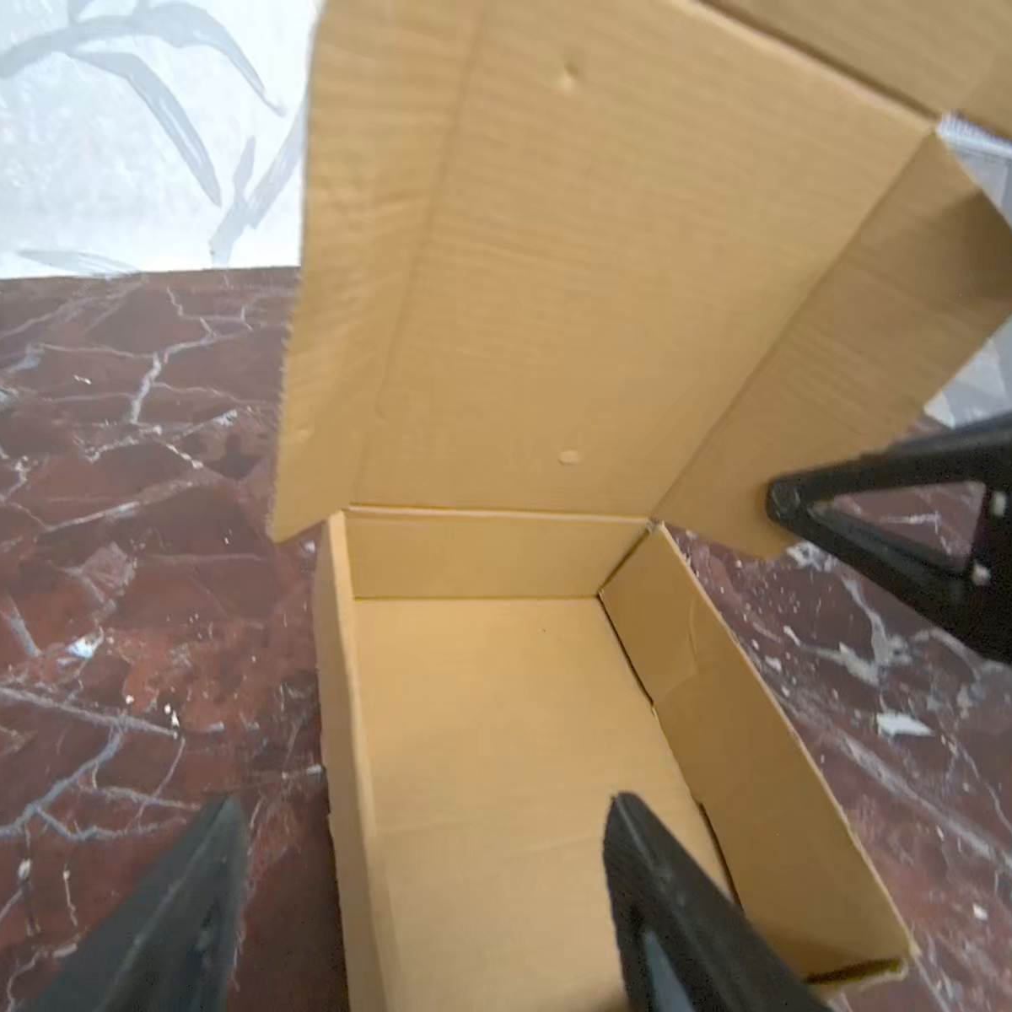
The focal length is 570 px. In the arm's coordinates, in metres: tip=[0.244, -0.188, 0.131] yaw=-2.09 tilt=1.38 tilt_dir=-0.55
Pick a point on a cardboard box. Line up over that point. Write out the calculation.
Cardboard box: pixel (662, 261)
Where the gripper would land: (390, 922)
Gap right in the picture ≈ 0.058 m
Gap up in the picture ≈ 0.124 m
Picture right, in the arm's axes = (cos(yaw), sin(yaw)) = (cos(-2.09), sin(-2.09)) = (-0.496, -0.868)
Picture up, in the arm's axes = (-sin(yaw), cos(yaw)) = (0.868, -0.496)
Move = gap right × picture right + gap up × picture up = 0.058 × (-0.496, -0.868) + 0.124 × (0.868, -0.496) = (0.079, -0.112) m
Target = tip + move = (0.244, -0.188) + (0.079, -0.112) = (0.323, -0.300) m
Length of the move = √(0.079² + (-0.112)²) = 0.137 m
Lined up before the move (within 0.02 m)? 0.137 ≥ 0.02, so no
